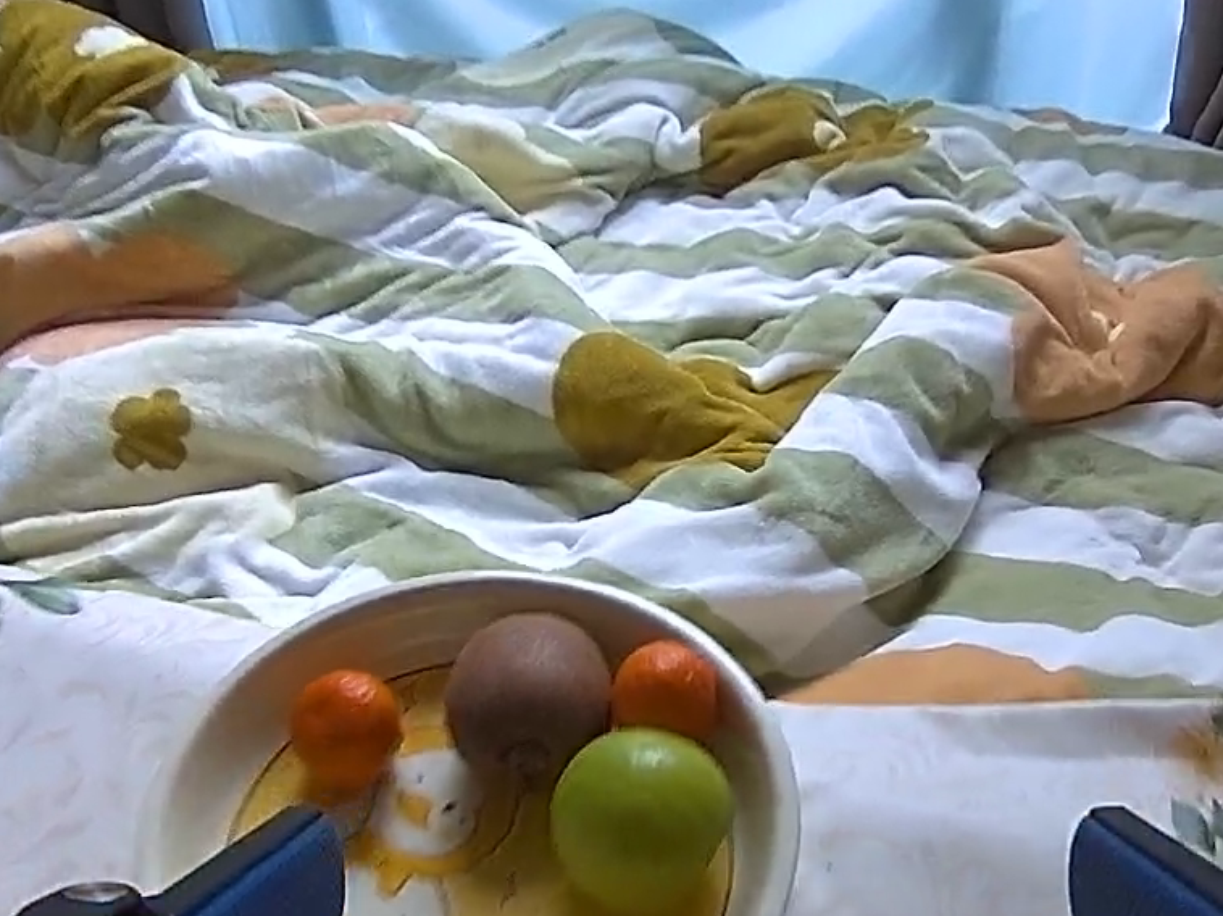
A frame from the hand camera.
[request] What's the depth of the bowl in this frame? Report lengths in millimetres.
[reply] 401 millimetres
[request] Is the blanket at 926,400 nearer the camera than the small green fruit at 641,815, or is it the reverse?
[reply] the small green fruit
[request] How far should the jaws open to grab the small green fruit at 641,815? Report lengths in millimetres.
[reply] 46 millimetres
